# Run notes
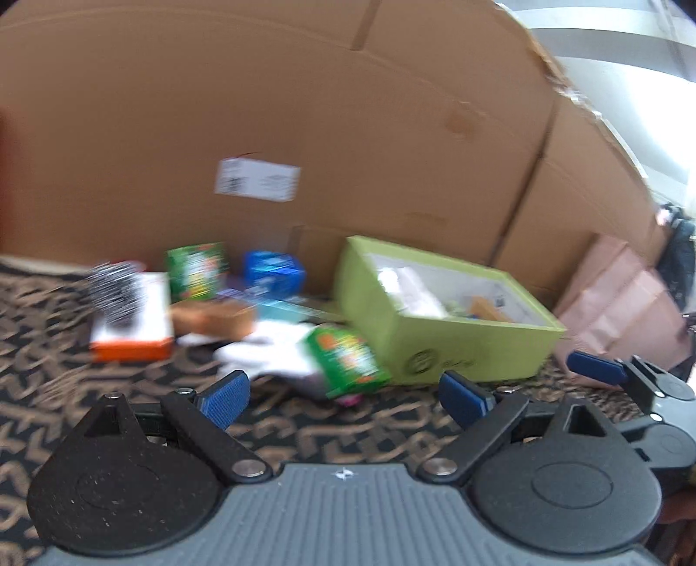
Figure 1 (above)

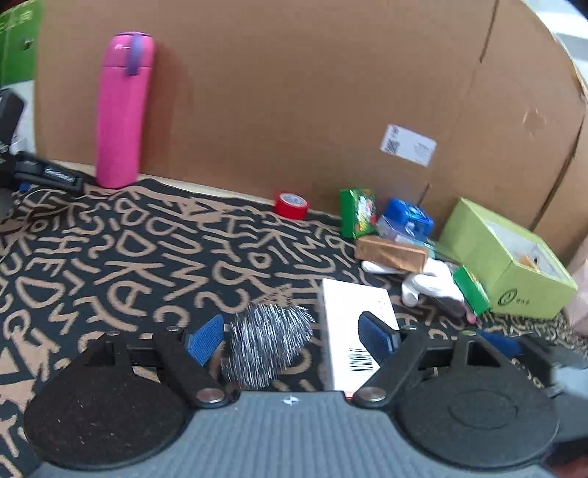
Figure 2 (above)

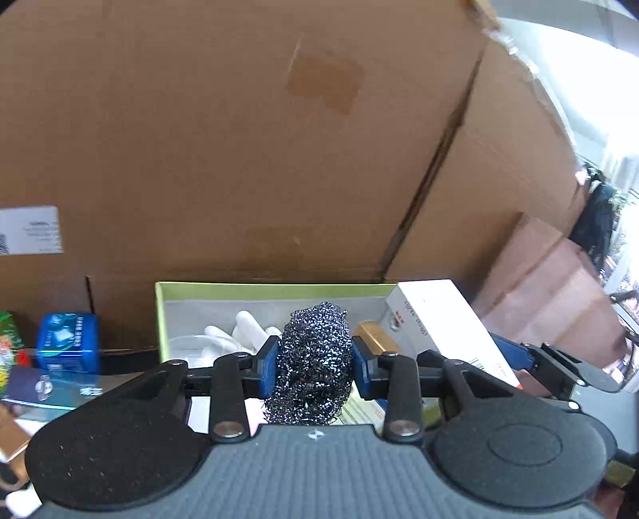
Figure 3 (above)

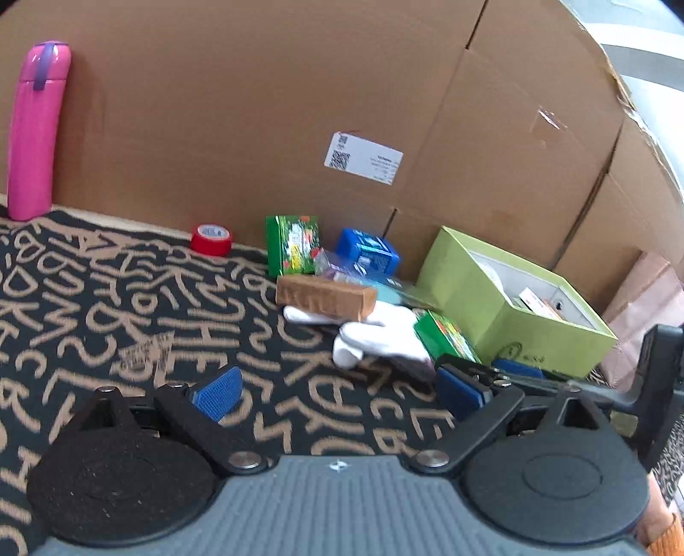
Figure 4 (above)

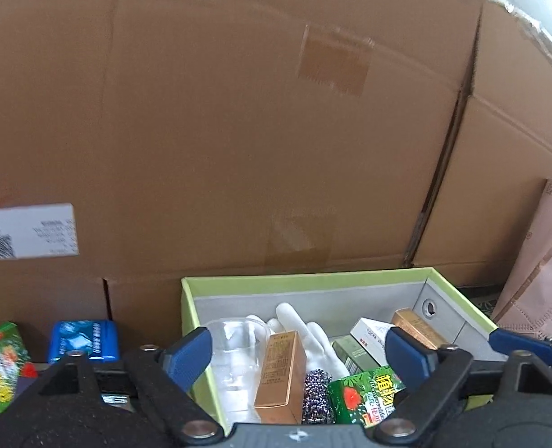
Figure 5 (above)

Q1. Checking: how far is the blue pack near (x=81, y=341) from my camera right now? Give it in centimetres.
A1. Around 21.8 centimeters

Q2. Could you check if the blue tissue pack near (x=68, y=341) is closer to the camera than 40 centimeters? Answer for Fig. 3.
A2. Yes

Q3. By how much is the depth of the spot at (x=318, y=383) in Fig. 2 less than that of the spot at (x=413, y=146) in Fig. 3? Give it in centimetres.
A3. 9.8 centimeters

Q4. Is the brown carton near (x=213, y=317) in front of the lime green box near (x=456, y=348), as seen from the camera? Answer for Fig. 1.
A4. Yes

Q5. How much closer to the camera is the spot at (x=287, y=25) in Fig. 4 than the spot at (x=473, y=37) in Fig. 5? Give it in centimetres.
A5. 5.5 centimeters

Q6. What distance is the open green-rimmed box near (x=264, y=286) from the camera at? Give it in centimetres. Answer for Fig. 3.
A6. Around 26.8 centimeters

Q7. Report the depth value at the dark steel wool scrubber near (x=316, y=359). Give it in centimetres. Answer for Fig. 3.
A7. Around 12.3 centimeters

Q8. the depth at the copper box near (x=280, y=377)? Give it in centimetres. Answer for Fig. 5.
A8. Around 21.7 centimeters

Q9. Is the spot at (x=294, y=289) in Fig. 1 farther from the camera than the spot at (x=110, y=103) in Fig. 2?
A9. Yes

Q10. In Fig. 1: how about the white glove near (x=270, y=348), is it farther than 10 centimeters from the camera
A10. Yes

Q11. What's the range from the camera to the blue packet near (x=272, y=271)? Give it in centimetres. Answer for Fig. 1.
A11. Around 33.9 centimeters

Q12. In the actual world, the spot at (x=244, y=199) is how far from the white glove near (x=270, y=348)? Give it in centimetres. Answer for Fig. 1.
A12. Around 17.8 centimeters

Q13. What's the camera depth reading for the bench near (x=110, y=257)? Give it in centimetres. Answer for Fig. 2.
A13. Around 20.9 centimeters

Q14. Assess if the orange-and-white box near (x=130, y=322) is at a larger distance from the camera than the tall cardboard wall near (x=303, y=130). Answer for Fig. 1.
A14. No

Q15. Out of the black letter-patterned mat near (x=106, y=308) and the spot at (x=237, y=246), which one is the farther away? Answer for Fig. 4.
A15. The spot at (x=237, y=246)

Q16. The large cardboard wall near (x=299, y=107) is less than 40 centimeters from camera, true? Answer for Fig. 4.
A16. Yes

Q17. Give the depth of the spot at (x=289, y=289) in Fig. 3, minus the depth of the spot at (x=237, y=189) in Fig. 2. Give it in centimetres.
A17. -8.8 centimeters

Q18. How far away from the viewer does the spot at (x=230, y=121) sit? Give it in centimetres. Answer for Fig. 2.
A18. Around 31.2 centimeters

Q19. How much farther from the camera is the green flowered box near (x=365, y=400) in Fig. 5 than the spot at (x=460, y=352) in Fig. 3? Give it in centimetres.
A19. 4.2 centimeters

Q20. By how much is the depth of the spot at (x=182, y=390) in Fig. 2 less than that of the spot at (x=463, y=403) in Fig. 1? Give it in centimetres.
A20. 4.6 centimeters

